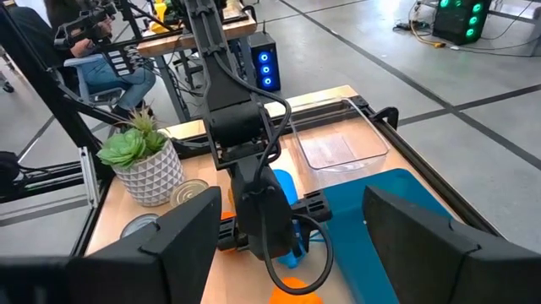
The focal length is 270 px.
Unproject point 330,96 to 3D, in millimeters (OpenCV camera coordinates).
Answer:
(195, -168, 867)

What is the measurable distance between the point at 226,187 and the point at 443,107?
85.37 inches

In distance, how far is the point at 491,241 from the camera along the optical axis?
64 mm

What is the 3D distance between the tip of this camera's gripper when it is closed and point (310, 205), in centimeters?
33.1

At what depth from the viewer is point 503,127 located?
1877 millimetres

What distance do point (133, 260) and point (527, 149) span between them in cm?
231.0

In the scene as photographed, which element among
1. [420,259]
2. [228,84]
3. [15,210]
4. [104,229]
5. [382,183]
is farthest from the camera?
[15,210]

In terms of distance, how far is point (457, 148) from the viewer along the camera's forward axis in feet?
5.886

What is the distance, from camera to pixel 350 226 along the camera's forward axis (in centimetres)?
50.7

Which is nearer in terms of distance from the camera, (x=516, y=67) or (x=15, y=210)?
(x=15, y=210)

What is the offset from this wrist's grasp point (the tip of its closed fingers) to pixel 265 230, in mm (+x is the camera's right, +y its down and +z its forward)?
(-14, 74, 207)

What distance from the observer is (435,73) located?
2.594 meters

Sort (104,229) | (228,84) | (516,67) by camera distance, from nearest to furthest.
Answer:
(228,84) < (104,229) < (516,67)

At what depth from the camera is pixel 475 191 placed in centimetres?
152.0

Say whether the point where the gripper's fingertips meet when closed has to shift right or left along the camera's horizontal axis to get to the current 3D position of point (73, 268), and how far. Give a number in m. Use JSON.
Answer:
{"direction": "left", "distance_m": 0.036}

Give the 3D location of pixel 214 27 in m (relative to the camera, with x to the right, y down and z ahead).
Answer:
(-0.072, -0.161, 0.359)

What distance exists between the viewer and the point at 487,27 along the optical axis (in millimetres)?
3078

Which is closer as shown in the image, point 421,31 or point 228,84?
point 228,84

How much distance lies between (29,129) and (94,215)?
3044 mm

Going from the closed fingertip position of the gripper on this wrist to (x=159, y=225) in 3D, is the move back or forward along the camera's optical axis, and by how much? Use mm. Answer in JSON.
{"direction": "back", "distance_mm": 38}

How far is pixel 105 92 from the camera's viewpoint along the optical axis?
81.02 inches

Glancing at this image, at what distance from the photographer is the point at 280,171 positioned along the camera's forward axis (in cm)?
57.1

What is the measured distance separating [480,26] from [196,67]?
3.139 meters

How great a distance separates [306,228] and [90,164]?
0.572 meters

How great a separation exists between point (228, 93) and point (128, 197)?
470 millimetres

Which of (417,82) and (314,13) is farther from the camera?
(314,13)

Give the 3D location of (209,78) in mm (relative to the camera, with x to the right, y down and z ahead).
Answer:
(-77, -93, 353)
